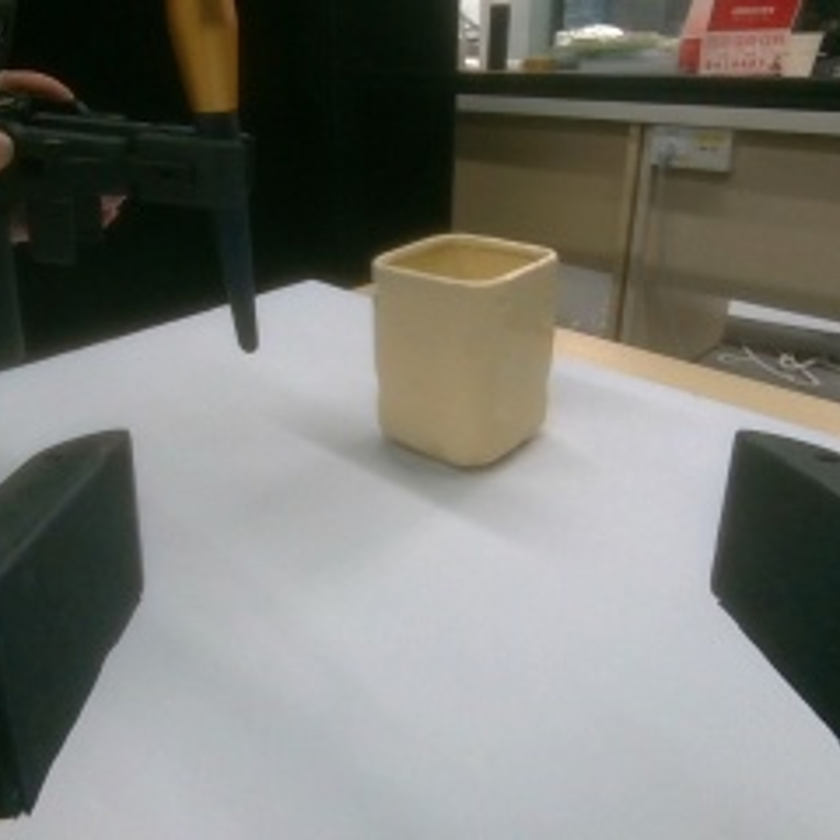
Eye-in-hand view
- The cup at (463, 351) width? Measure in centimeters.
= 10
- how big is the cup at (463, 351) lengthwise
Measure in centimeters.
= 14
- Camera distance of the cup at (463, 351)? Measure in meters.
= 0.39
